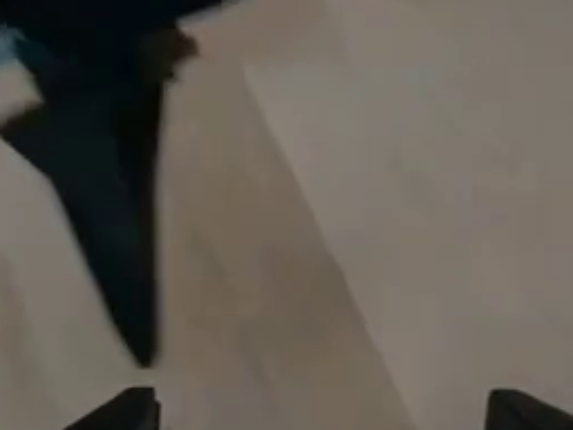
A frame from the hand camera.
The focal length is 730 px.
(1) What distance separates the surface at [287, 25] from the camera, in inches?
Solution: About 12.3 inches.
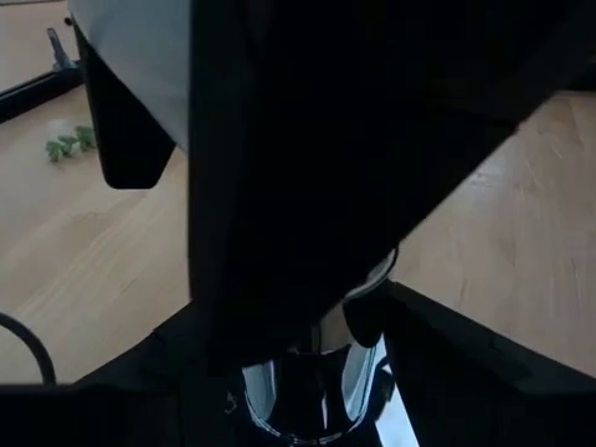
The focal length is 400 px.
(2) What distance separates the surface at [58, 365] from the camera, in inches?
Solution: About 6.6 inches.
